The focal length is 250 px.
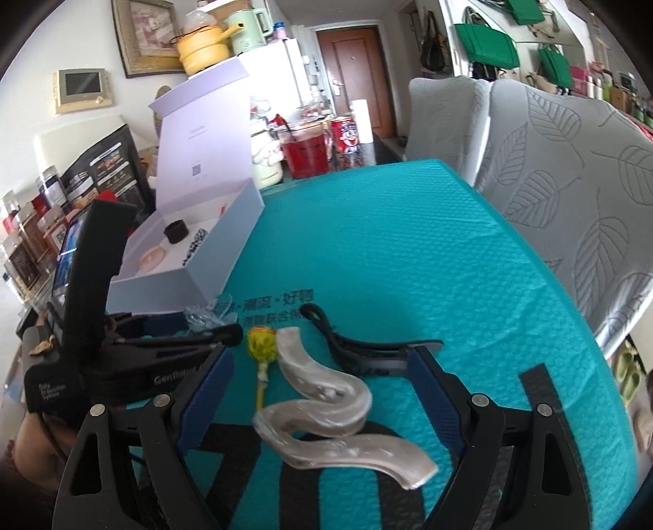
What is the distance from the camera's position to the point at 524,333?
13.6 centimetres

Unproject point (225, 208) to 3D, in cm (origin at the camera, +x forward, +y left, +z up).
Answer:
(39.2, 16.1, 11.9)

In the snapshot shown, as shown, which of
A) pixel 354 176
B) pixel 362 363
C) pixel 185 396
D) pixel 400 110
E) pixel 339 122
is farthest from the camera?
pixel 400 110

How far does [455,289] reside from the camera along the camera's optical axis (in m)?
0.186

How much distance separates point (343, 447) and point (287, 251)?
0.219 meters

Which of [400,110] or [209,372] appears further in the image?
[400,110]

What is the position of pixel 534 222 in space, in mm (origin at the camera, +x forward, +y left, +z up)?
(277, -330, 86)

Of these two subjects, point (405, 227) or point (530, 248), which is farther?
point (405, 227)

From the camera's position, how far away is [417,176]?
331mm

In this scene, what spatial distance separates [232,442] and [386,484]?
10.1 cm

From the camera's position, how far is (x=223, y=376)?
9.7cm

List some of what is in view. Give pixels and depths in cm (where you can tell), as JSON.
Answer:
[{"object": "can", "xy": [345, 138], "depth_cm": 53.4}, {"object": "lollipop", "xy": [261, 347], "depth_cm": 16.8}, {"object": "black sign", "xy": [102, 175]}]

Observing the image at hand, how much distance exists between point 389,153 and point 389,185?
24.8 cm

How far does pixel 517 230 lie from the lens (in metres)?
0.312

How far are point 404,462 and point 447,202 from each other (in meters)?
0.280

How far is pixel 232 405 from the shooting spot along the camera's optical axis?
0.512 ft

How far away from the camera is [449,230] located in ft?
0.774

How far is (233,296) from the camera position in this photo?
0.808ft
